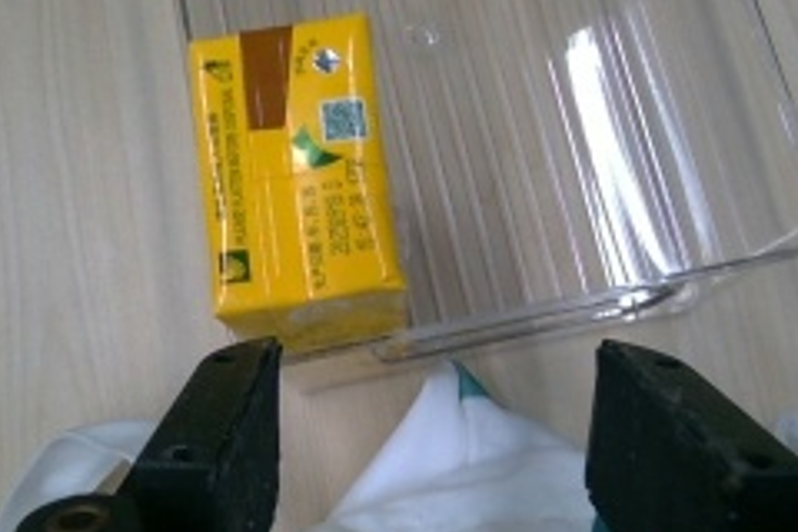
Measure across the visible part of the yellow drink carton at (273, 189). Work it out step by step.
Actual size ≈ 3.7 cm
Endpoints: (205, 199), (383, 175)
Apparent size = √((383 − 205)² + (199 − 175)²) = 180 px
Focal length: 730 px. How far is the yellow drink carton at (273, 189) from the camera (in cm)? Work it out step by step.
Distance from the camera = focal length × actual size ÷ apparent size = 730 × 3.7 ÷ 180 = 15.0 cm
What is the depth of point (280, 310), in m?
0.149
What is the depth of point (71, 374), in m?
0.261
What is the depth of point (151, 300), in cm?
26.5
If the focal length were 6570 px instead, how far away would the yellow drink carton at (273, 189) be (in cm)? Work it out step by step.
Distance from the camera = focal length × actual size ÷ apparent size = 6570 × 3.7 ÷ 180 = 135.1 cm
